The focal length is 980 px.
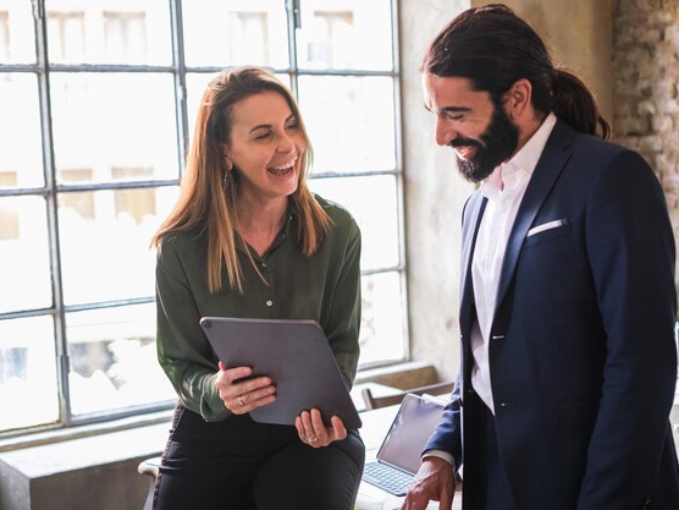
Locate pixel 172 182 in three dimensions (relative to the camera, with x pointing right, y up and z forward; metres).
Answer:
(-0.75, 0.32, 4.42)

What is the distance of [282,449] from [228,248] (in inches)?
21.6

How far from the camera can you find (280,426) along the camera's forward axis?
2.57m

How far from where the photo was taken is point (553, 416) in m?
1.88

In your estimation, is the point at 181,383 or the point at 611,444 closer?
the point at 611,444

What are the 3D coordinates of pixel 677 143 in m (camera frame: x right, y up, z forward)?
(1.68, 0.55, 4.90)

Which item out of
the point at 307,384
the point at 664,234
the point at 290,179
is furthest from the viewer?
the point at 290,179

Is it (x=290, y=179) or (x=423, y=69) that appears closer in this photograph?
(x=423, y=69)

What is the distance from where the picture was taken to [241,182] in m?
2.82

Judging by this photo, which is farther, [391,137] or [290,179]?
[391,137]

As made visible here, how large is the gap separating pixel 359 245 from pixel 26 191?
6.11 ft

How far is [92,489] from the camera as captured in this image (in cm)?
377

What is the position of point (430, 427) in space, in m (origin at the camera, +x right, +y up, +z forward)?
(0.25, -0.48, 2.74)

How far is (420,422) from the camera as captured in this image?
2.77 m

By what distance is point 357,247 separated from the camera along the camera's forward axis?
2793mm

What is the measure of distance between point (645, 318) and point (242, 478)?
1.21m

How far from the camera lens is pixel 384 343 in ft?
17.0

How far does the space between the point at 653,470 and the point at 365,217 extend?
3367 mm

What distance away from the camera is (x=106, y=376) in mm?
4284

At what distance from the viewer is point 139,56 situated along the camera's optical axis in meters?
4.33

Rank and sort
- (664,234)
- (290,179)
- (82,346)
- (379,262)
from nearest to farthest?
(664,234)
(290,179)
(82,346)
(379,262)

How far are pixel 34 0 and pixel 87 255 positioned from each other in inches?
42.2

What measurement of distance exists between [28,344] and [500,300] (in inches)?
108
